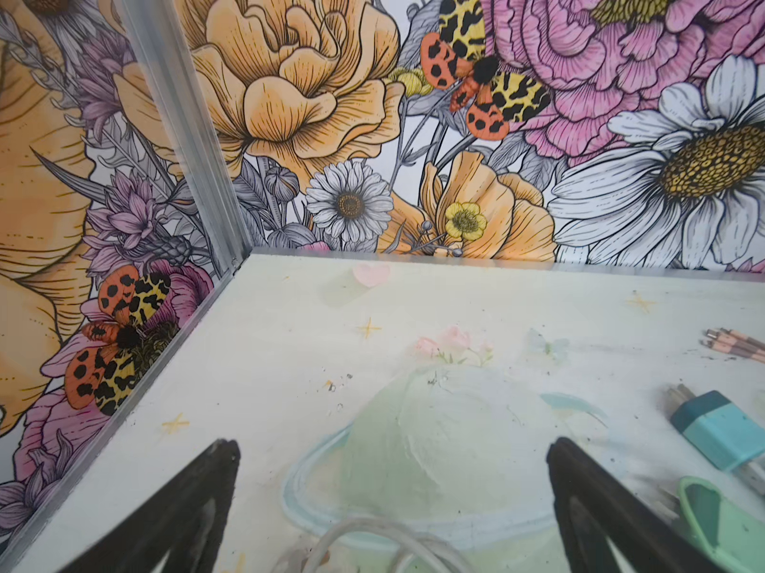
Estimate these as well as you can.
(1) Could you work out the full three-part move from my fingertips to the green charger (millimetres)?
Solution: Roughly 206 mm right, 134 mm down and 49 mm forward.
